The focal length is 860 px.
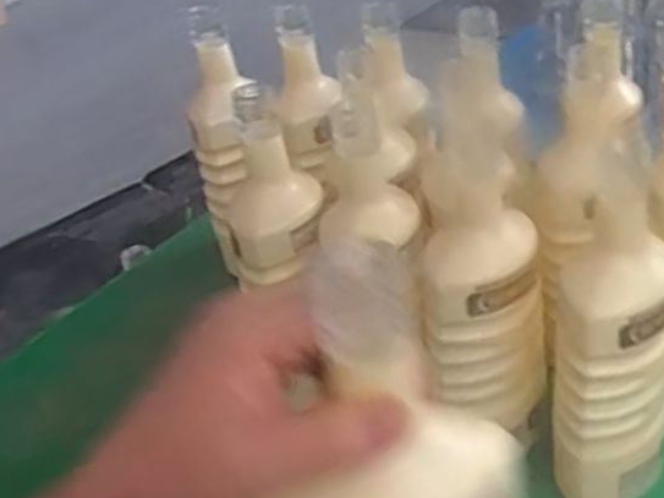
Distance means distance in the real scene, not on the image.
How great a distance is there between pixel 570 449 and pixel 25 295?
1.067m

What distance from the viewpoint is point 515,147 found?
0.737m

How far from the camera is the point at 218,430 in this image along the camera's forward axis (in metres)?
0.295

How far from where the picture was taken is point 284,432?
0.948ft

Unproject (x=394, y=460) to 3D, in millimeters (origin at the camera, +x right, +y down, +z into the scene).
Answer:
(21, 71, 284)

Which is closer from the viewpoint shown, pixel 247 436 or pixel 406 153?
pixel 247 436

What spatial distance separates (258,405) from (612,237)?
287mm

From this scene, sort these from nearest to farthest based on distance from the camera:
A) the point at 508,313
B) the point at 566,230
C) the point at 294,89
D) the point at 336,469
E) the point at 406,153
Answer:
the point at 336,469 → the point at 508,313 → the point at 566,230 → the point at 406,153 → the point at 294,89

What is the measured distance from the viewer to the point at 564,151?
0.668 metres

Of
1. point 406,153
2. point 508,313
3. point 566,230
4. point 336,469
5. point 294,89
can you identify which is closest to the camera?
point 336,469

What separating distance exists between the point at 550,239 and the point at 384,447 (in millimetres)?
406

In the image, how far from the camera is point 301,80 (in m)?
0.817

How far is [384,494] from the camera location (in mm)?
285

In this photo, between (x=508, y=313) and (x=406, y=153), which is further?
(x=406, y=153)

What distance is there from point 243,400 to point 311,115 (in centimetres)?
53.9

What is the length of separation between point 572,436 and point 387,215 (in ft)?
0.658

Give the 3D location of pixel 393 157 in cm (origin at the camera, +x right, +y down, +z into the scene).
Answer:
(5.1, -7.3, 68.9)

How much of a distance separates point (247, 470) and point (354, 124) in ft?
1.124

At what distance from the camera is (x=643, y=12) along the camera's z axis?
4.103 feet

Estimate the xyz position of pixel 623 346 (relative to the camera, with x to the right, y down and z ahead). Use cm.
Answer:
(17.7, 5.9, 49.9)

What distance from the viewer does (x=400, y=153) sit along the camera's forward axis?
2.303 feet

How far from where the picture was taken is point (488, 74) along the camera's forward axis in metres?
0.717
